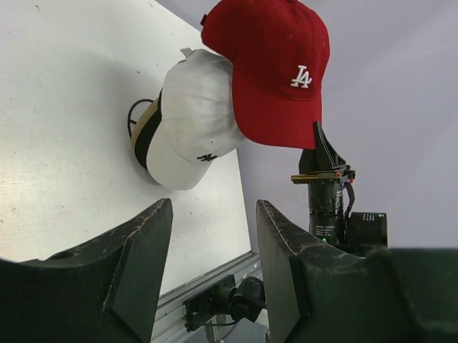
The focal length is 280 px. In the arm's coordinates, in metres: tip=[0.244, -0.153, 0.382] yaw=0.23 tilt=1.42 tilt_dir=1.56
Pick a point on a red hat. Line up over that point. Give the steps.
Red hat: at (274, 41)
Spot straight below the gripper: left of the image
Gap right in the image ≈ 0.141 m
Gap up in the image ≈ 0.259 m
Image right, in the arm's axes = (cos(yaw), sin(yaw)) = (cos(0.23), sin(0.23)) = (0.974, 0.228)
Image up, in the arm's axes = (-sin(yaw), cos(yaw)) = (-0.228, 0.974)
Move = gap right · image right + gap up · image up = 0.141 · (0.974, 0.228) + 0.259 · (-0.228, 0.974) = (0.078, 0.284) m
New position = tip + move = (0.244, -0.153) + (0.078, 0.284) = (0.322, 0.131) m
Distance to move = √(0.078² + 0.284²) = 0.295 m
Already lined up (within 0.02 m)? 0.295 ≥ 0.02, so no
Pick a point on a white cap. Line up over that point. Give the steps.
White cap: at (197, 131)
Spot straight below the gripper: left of the image
Gap right in the image ≈ 0.189 m
Gap up in the image ≈ 0.198 m
Image right, in the arm's axes = (cos(yaw), sin(yaw)) = (cos(0.23), sin(0.23)) = (0.974, 0.228)
Image up, in the arm's axes = (-sin(yaw), cos(yaw)) = (-0.228, 0.974)
Move = gap right · image right + gap up · image up = 0.189 · (0.974, 0.228) + 0.198 · (-0.228, 0.974) = (0.139, 0.236) m
New position = tip + move = (0.244, -0.153) + (0.139, 0.236) = (0.383, 0.083) m
Distance to move = √(0.139² + 0.236²) = 0.274 m
Already lined up (within 0.02 m)? 0.274 ≥ 0.02, so no
